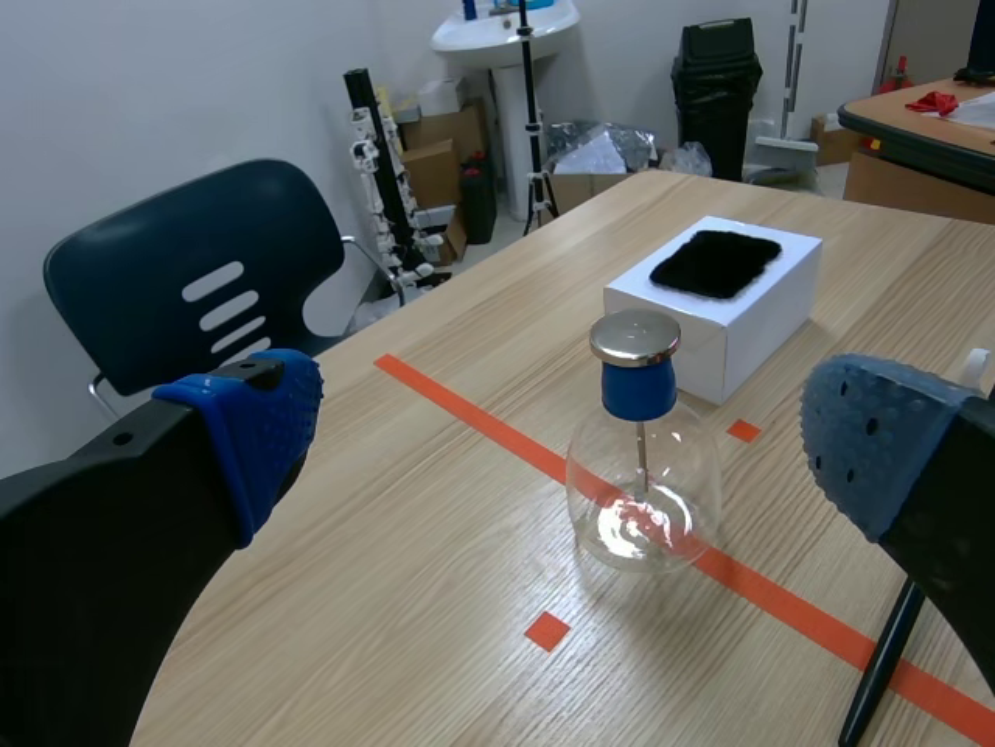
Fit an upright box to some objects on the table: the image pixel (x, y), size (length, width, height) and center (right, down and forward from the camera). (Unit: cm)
- clear glass bottle: [644, 478]; [8.4, 6.2, 15.9]; [8.2, 5.2, 34.9] cm

